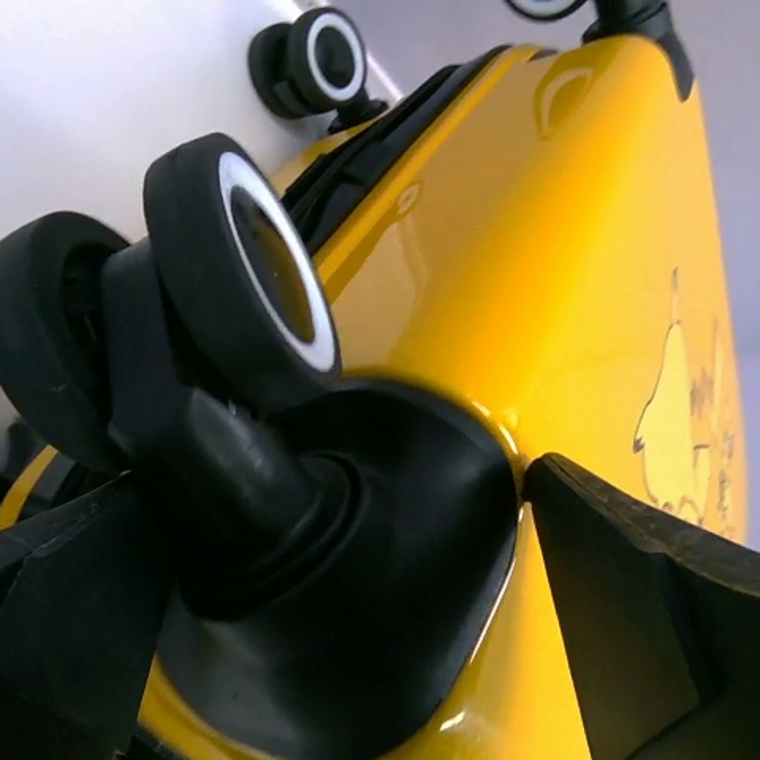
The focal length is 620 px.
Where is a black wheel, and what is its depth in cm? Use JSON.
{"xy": [236, 269], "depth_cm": 9.7}
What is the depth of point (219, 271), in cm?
9.7
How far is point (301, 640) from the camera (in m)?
0.111
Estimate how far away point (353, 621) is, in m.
0.112
